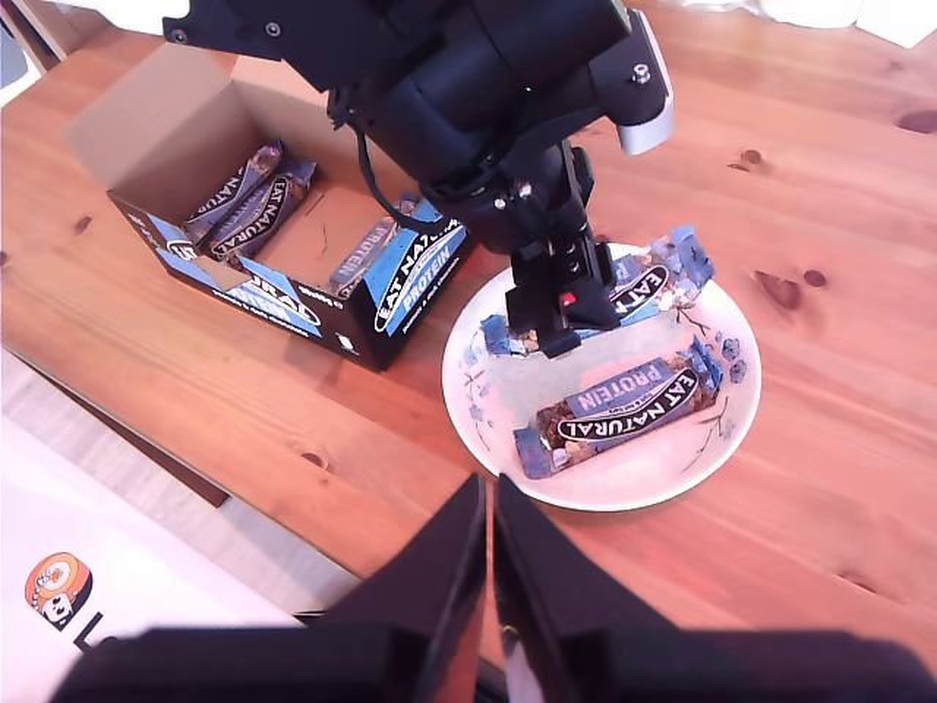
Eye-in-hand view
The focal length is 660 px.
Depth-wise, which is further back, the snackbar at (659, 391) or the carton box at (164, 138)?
The carton box is further away.
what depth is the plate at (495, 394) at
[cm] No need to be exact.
Somewhere near 44 cm.
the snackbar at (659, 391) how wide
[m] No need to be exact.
I'd say 0.04 m.
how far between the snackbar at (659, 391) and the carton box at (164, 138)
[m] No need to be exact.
approx 0.42 m
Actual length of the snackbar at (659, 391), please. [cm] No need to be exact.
Roughly 13 cm.
